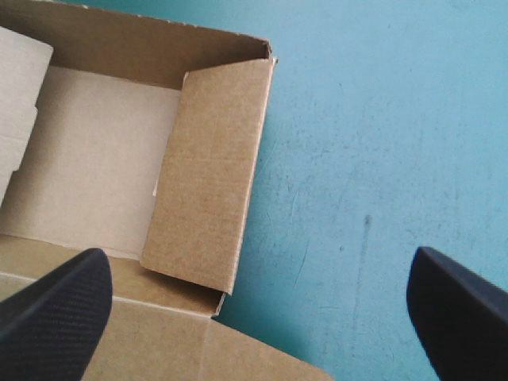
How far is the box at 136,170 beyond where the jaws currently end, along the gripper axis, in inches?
10.2 inches.
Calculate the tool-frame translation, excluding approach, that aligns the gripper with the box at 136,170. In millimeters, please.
117 millimeters left, 62 millimeters down.
